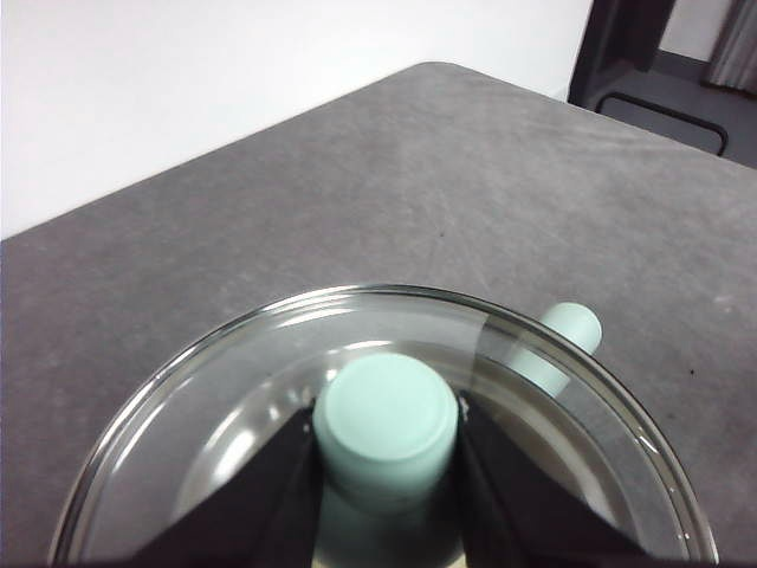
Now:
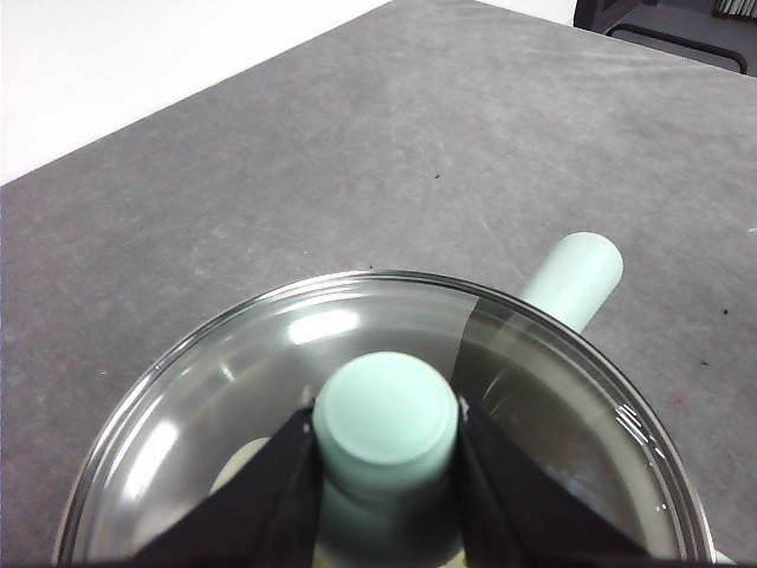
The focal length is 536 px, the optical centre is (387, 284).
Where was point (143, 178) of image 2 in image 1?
[177, 221]
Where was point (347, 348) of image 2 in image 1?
hidden
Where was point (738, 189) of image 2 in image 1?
[709, 262]
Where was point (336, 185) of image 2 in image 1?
[351, 237]
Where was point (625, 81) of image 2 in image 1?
[612, 156]
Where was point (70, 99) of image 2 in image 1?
[116, 147]
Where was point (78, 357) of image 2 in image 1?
[118, 383]
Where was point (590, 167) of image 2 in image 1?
[578, 234]
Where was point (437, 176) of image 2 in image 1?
[441, 235]
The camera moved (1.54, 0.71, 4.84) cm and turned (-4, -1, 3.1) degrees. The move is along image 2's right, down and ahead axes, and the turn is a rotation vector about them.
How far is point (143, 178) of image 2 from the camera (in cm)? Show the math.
In image 1: (177, 221)
Lens distortion: small
Without the rotation = (177, 221) rotated by (4, 1, -3.1) degrees = (182, 195)
Parallax in x = 182 - 143 = 39 px
Pixels from centre = 182 - 387 = -205 px
Depth = (focal length × move right - pixels from centre × move ahead) / parallax = (536 × 1.54 - (-205) × 4.84) / 39 = (825.44 - (-992.2)) / 39 = 1817.64 / 39 = 46.6 cm
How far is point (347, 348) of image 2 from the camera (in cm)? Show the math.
In image 1: hidden, so can't triangulate
Depth ≈ 18.4 cm
